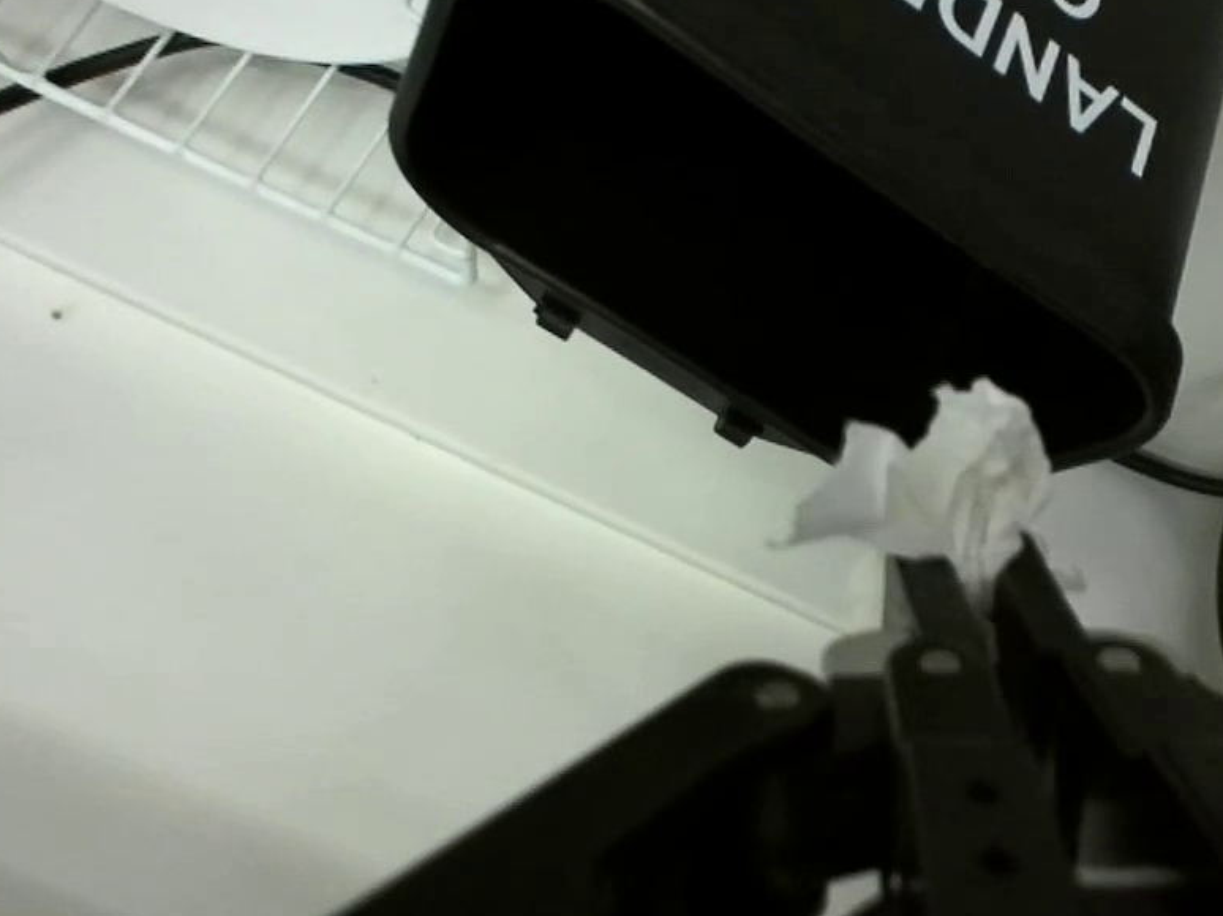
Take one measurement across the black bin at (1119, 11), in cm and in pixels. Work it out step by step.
Physical size: about 19.9 cm
Opposite edges: (417, 192), (1200, 192)
Size in pixels = 1200 - 417 = 783 px
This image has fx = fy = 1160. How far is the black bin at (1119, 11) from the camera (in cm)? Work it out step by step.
Distance = focal length * physical size / size in pixels = 1160 * 19.9 / 783 = 29.5 cm
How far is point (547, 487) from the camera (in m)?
0.54
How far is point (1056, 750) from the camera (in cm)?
13.2
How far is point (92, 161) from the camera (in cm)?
52.4
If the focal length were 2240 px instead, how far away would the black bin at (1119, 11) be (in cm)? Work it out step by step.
Distance = focal length * physical size / size in pixels = 2240 * 19.9 / 783 = 56.9 cm
